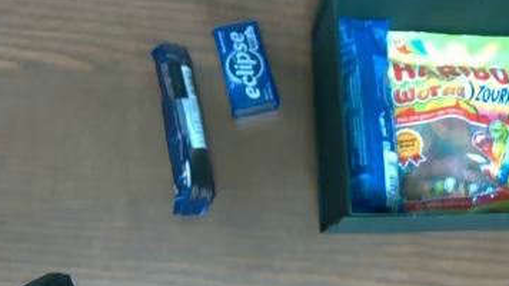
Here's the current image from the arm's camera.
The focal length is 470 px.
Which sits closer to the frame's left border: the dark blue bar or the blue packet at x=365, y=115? the dark blue bar
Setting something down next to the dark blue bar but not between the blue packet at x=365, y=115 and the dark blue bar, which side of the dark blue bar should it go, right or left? left
